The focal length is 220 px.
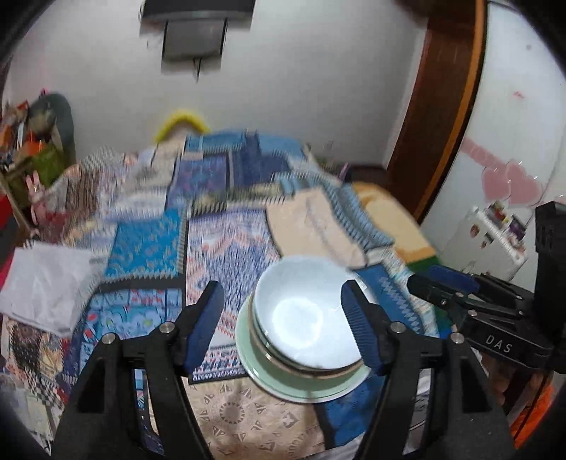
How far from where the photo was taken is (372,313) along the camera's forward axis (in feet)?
0.292

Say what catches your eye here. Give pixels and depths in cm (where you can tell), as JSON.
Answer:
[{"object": "white bowl", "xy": [301, 311], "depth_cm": 25.3}, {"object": "white cloth", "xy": [46, 283]}, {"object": "pale green dish", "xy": [268, 380], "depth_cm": 19.8}]

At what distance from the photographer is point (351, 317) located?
0.103 meters

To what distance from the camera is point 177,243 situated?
36.9 centimetres

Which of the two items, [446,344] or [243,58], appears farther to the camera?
[243,58]

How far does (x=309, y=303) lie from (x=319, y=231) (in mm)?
203

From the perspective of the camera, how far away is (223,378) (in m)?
0.211

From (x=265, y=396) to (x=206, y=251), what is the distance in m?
0.260

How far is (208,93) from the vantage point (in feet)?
3.960

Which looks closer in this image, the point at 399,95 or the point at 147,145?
the point at 147,145

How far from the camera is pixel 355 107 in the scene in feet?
5.492

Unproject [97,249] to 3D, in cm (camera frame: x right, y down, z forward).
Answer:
(-48.9, 5.5, 41.4)

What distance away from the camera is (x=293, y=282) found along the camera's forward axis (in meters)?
0.259

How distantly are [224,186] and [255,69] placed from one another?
44.18 inches

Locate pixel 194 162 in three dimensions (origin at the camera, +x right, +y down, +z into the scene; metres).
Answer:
(-0.321, -0.237, 0.713)

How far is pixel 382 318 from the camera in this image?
3.31 inches

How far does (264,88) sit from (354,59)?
0.830m

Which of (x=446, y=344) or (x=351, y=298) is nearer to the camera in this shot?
(x=446, y=344)
